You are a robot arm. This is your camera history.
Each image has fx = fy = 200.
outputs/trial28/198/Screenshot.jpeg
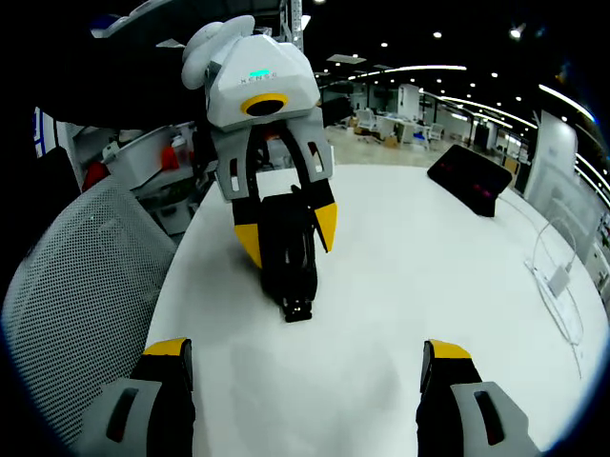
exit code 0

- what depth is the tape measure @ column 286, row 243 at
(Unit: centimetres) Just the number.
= 15.7
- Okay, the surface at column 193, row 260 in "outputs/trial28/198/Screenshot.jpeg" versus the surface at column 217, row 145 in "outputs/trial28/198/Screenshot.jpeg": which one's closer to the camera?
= surface at column 217, row 145 in "outputs/trial28/198/Screenshot.jpeg"
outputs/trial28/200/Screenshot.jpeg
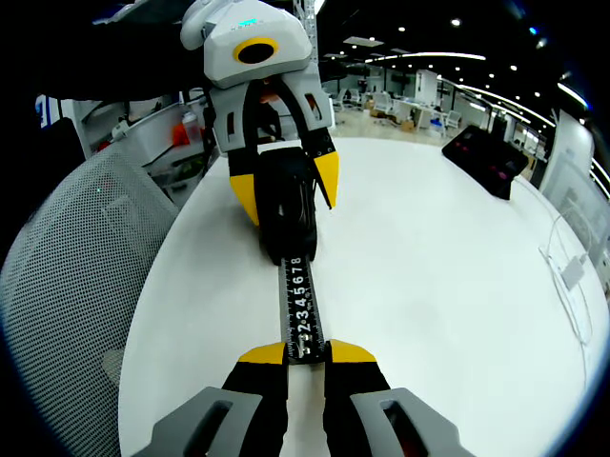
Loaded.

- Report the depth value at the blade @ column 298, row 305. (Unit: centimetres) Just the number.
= 13.7
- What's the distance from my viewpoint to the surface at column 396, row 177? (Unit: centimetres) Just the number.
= 29.5
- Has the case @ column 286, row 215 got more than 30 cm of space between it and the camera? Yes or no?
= No
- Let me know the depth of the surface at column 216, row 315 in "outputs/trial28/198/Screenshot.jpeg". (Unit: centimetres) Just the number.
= 17.7
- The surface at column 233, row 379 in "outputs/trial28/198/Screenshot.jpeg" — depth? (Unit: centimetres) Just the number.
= 12.8
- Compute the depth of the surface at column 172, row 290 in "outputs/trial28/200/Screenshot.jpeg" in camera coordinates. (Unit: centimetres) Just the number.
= 16.0
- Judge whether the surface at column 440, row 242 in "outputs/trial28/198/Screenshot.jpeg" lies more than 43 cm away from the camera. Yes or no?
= No
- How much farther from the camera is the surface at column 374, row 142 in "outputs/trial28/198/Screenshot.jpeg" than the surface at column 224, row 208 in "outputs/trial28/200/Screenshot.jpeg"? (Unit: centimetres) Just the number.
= 332.9
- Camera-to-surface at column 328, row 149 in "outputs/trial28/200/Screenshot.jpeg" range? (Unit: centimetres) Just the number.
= 15.2
